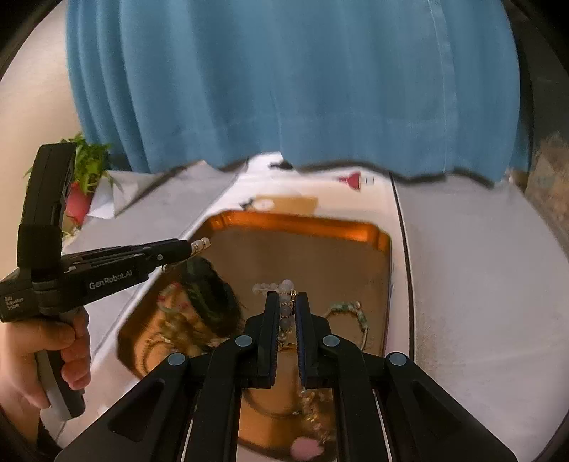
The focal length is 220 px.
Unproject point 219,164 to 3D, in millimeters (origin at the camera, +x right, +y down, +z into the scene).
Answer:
(-151, -177, 470)

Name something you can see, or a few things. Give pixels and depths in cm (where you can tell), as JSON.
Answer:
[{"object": "green bead bracelet", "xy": [347, 307]}, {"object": "whitish bead strand", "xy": [285, 313]}, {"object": "potted plant", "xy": [87, 164]}, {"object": "blue curtain", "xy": [285, 89], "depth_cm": 30.5}]

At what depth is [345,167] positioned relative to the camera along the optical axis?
41.6 centimetres

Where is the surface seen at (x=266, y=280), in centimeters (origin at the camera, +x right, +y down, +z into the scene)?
(-1.9, 4.3, 23.1)

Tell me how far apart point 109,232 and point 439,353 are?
2.033 feet

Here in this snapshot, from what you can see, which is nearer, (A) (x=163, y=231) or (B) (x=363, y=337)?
(B) (x=363, y=337)

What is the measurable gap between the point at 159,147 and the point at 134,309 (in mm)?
476

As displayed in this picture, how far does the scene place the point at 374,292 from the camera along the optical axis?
195 mm

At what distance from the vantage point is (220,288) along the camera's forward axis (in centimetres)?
17.8

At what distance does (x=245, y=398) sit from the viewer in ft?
0.44

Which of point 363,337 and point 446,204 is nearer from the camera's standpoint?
point 363,337

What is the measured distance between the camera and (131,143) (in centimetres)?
48.1

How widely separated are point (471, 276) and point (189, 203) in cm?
48.0

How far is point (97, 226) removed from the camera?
0.44 m

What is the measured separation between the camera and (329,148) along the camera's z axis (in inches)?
14.23

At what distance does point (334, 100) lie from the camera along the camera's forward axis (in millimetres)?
305

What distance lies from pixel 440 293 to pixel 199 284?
0.729 feet

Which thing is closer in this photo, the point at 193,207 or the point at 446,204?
the point at 446,204
